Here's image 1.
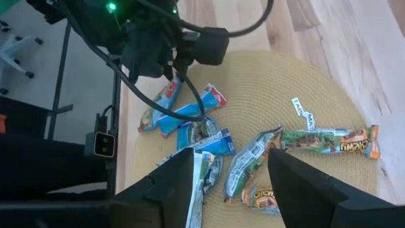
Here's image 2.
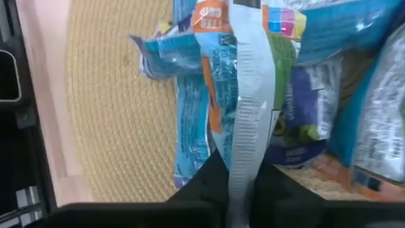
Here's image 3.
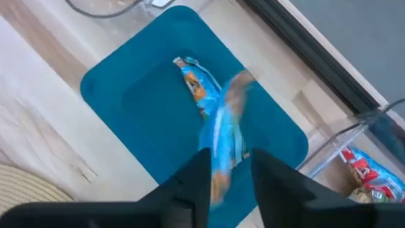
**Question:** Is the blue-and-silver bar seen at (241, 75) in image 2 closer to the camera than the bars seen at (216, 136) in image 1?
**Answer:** Yes

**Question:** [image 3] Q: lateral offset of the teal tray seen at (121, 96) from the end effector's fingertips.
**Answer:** Left 11.1 centimeters

